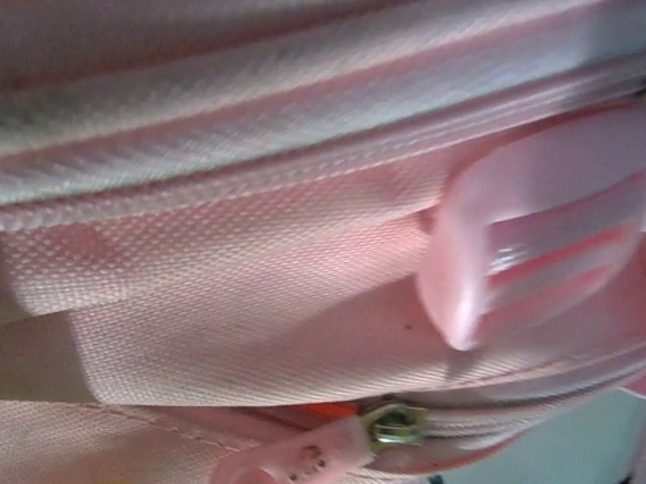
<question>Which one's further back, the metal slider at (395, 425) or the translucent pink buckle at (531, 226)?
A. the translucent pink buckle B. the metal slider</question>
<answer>B. the metal slider</answer>
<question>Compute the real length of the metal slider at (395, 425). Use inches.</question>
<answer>0.5 in.</answer>
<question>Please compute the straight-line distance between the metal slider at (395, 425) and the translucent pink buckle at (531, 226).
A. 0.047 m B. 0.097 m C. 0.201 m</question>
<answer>A. 0.047 m</answer>
